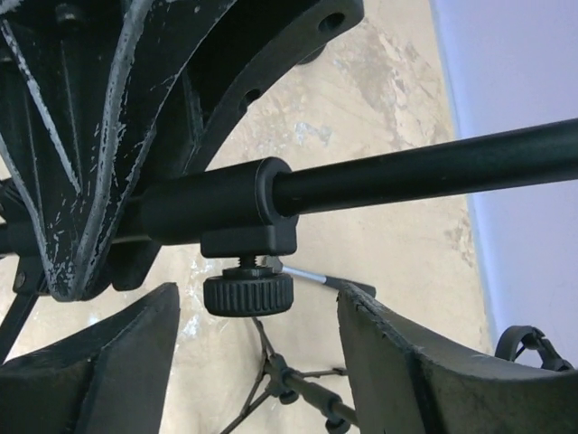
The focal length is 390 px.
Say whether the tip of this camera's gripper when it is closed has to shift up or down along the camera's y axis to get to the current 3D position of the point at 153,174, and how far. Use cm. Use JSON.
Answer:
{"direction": "up", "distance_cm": 4.1}

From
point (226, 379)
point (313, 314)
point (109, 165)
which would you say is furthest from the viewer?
point (313, 314)

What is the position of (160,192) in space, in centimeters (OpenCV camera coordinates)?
(-3.4, -0.7, 10.1)

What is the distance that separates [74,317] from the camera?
0.38 metres

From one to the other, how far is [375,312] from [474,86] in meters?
0.65

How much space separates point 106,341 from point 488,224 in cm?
67.1

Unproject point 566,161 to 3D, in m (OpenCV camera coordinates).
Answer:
(0.046, -0.009, 0.067)

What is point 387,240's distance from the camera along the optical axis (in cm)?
56.9

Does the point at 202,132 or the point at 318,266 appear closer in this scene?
the point at 202,132

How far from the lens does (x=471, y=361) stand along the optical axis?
7.4 cm

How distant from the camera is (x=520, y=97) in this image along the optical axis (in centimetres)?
58.5

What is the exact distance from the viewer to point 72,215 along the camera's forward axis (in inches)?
4.28

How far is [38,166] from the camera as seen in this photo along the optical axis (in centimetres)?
11.4

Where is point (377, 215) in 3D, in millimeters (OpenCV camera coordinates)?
(124, -2, 566)

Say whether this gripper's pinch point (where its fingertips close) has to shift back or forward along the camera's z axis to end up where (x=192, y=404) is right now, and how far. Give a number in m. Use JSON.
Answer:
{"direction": "forward", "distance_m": 0.275}

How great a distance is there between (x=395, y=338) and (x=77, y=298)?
0.302 feet

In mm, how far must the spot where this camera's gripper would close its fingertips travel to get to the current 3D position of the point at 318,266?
371

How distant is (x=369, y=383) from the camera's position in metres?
0.10

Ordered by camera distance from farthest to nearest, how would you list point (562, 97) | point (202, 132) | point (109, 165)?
point (562, 97)
point (202, 132)
point (109, 165)

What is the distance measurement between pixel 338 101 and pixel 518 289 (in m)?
0.40

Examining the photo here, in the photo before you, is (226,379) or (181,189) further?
(226,379)

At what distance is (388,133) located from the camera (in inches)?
23.42

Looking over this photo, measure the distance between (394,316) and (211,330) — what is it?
0.37 metres

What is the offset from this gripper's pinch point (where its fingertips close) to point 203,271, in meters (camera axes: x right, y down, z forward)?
(-0.087, 0.035, 0.300)

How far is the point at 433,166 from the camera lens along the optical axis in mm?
75

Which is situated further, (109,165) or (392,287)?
(392,287)

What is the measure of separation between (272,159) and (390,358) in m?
0.05
